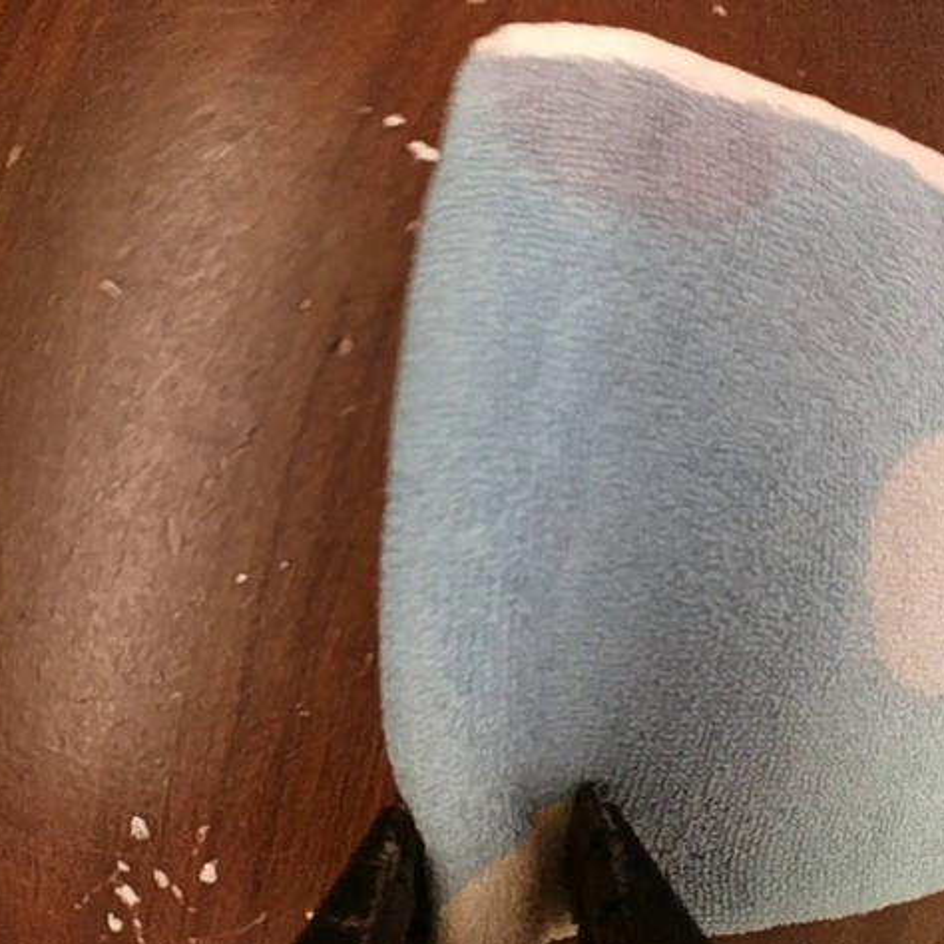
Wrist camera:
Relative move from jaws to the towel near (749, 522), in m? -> 0.036 right, then 0.043 up, then 0.020 forward
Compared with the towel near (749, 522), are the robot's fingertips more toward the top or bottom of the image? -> bottom
